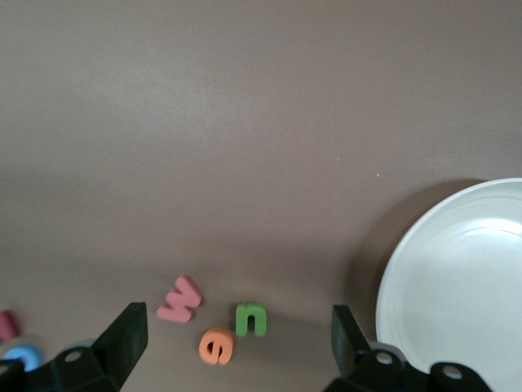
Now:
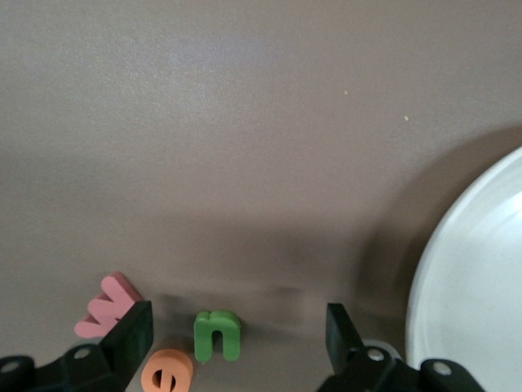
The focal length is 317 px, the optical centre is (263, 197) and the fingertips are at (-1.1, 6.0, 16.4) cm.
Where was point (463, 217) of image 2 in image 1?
[413, 242]
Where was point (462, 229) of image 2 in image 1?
[413, 250]
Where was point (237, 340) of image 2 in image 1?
[264, 322]
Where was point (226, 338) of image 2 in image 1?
[257, 321]
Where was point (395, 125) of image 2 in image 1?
[370, 179]
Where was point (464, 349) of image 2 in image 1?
[420, 331]
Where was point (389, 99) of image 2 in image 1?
[367, 162]
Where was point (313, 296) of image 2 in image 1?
[316, 293]
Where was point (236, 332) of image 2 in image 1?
[264, 317]
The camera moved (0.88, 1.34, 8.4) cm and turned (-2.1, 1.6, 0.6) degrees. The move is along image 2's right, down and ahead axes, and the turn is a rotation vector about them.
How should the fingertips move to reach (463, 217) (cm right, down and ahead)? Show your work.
Match in image 1: (413, 242)
Lens distortion: small
Without the rotation = (413, 242) rotated by (2.1, -1.6, -0.6) degrees = (402, 228)
Parallax in x = 402 - 463 = -61 px
Pixels from centre = 402 - 263 = 139 px
Depth = (focal length · move right - pixels from centre · move ahead) / parallax = (317 · 0.88 - 139 · 8.4) / (-61) = (278.96 - 1167.6) / (-61) = -888.64 / (-61) = 14.6 cm
Right of the camera ≈ 9.4 cm
Down from the camera ≈ 0.9 cm
Offset = (right, down, depth) - fingertips = (9.4, 0.9, 14.6) - (-1.1, 6.0, 16.4) = (10.5, -5.1, -1.8) cm
Between the fingers? no
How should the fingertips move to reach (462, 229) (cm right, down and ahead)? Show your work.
Match in image 1: (413, 250)
Lens distortion: small
Without the rotation = (413, 250) rotated by (2.1, -1.6, -0.6) degrees = (402, 236)
Parallax in x = 402 - 462 = -60 px
Pixels from centre = 402 - 263 = 139 px
Depth = (focal length · move right - pixels from centre · move ahead) / parallax = (317 · 0.88 - 139 · 8.4) / (-60) = (278.96 - 1167.6) / (-60) = -888.64 / (-60) = 14.8 cm
Right of the camera = (x - centre x) · depth / focal length = (462 - 263) · 14.8 / 317 = 9.3 cm
Down from the camera = (y - centre y) · depth / focal length = (229 - 197) · 14.8 / 317 = 1.5 cm
Offset = (right, down, depth) - fingertips = (9.3, 1.5, 14.8) - (-1.1, 6.0, 16.4) = (10.4, -4.5, -1.6) cm
Between the fingers? no
